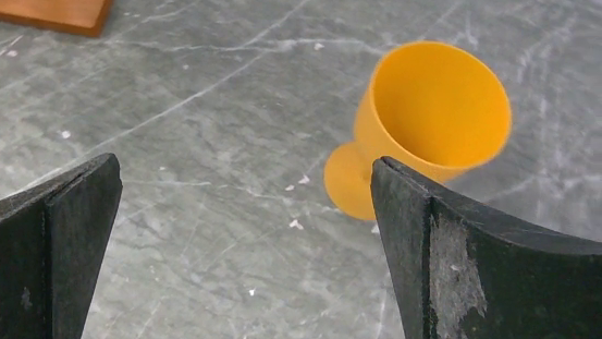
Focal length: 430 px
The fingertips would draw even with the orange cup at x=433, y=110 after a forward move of 11cm.
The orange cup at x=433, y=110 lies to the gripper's right.
